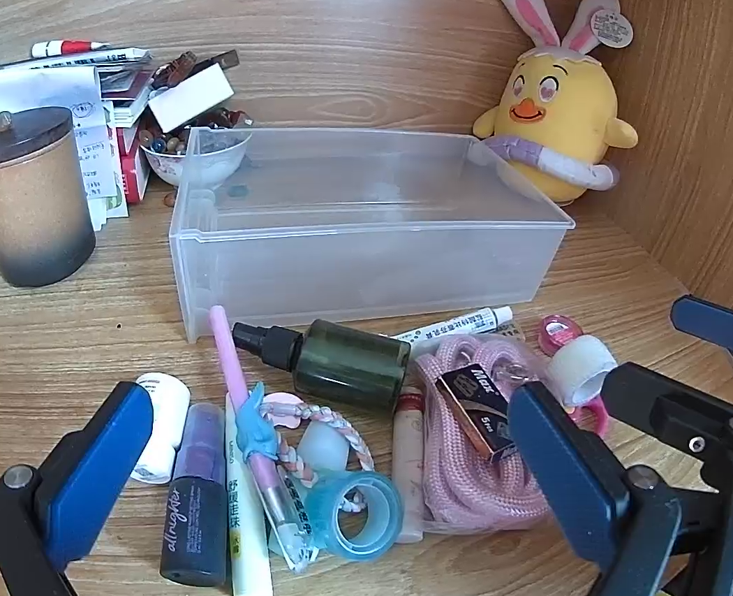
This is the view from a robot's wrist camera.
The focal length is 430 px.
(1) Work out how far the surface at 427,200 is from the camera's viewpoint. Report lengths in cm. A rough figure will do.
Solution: 41
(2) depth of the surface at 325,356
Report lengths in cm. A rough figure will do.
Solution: 20
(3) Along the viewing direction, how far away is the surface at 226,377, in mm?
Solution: 197
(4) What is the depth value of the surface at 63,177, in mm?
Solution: 223
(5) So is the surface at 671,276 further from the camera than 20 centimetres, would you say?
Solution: Yes.
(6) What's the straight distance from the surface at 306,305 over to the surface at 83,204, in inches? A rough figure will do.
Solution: 7
